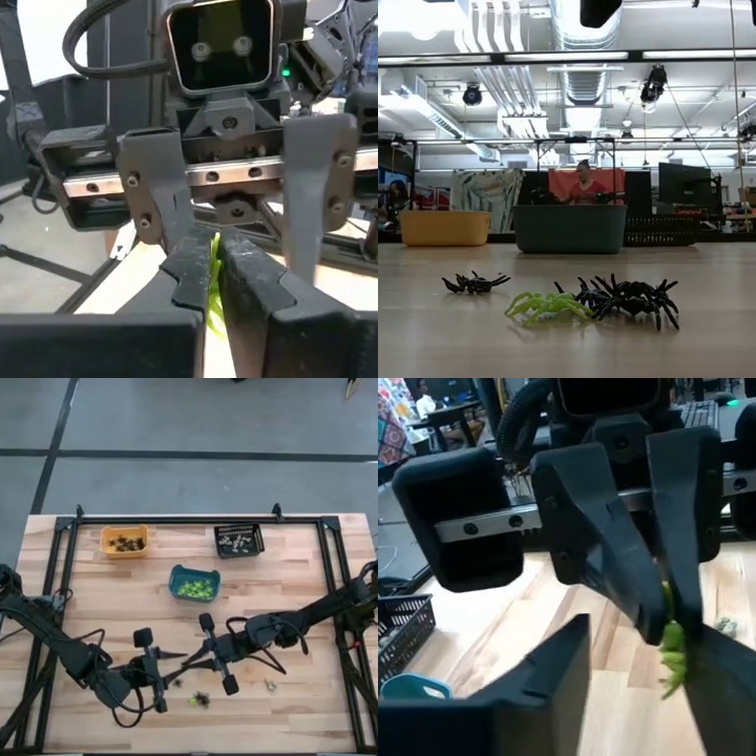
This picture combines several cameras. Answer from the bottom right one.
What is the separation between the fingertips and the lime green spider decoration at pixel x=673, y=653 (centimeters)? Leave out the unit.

1.9

